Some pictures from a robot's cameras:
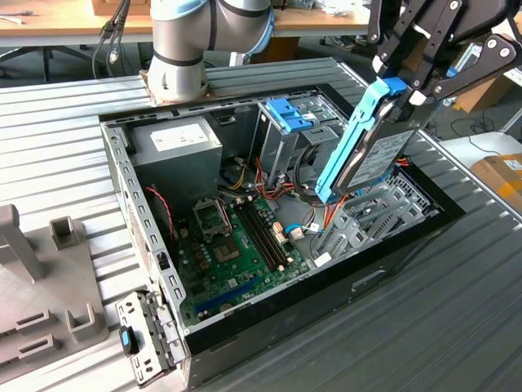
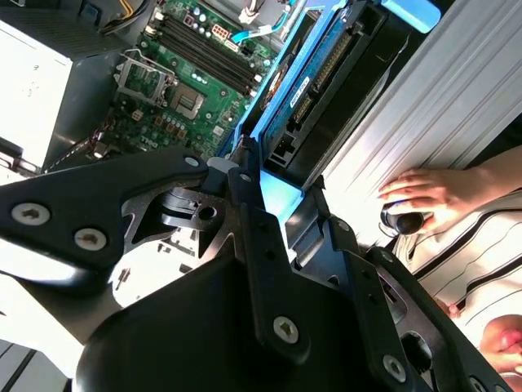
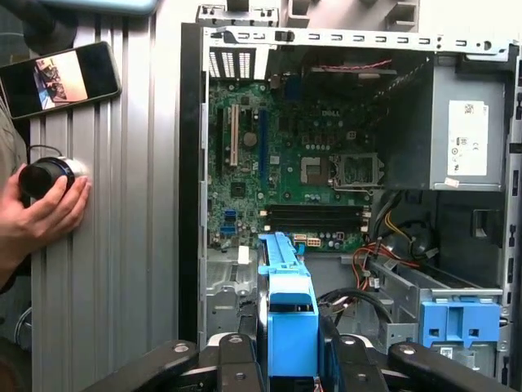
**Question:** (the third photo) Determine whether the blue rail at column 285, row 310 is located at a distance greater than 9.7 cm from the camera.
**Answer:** yes

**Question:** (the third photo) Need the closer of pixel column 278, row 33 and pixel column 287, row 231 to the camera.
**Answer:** pixel column 278, row 33

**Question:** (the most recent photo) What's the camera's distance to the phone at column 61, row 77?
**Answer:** 45.8 cm

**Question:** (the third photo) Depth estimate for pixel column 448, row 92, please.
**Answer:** 33.2 cm

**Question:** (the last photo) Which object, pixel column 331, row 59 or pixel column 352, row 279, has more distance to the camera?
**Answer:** pixel column 352, row 279

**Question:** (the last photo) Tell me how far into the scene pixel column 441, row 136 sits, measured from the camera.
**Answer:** 33.4 cm

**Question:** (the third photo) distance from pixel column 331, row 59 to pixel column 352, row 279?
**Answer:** 31.9 cm

